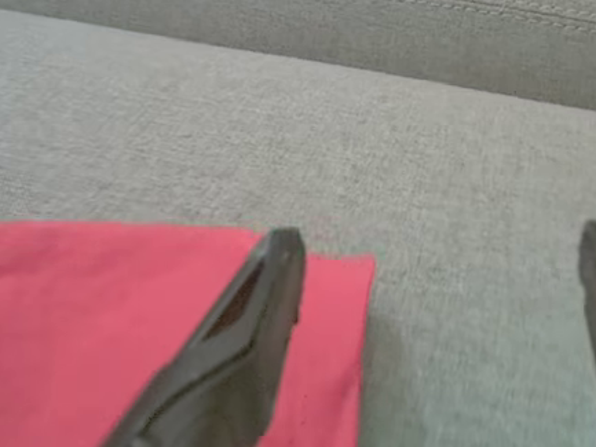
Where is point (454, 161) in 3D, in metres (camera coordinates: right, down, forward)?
(0.051, -0.020, 0.215)

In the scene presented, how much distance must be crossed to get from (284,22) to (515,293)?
25.0cm

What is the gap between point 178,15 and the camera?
1.292ft

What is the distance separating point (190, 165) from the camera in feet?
0.70

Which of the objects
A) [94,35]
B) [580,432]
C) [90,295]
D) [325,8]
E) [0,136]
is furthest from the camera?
[325,8]

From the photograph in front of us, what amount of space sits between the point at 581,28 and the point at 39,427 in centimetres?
30.6

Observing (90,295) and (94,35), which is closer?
(90,295)

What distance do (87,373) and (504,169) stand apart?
0.435ft

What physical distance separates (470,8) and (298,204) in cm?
20.4

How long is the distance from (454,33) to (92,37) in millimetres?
178

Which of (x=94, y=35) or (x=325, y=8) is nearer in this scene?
(x=94, y=35)

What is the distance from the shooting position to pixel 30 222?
195 millimetres

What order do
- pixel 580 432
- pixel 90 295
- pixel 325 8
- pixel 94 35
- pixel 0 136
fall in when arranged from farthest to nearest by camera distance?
pixel 325 8 > pixel 94 35 > pixel 0 136 > pixel 90 295 > pixel 580 432

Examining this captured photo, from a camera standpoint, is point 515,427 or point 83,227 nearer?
point 515,427

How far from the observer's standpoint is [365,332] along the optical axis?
0.17 metres

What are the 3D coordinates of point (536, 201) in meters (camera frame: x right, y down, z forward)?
(0.072, -0.007, 0.199)

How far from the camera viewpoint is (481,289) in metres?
0.17

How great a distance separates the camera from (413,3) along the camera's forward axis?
355 mm

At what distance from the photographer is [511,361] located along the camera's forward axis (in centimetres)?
15.7

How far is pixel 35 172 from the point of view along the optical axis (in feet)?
0.70

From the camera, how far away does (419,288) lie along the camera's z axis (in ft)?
0.57

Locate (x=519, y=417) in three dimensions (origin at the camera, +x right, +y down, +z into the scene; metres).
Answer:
(0.049, 0.044, 0.147)
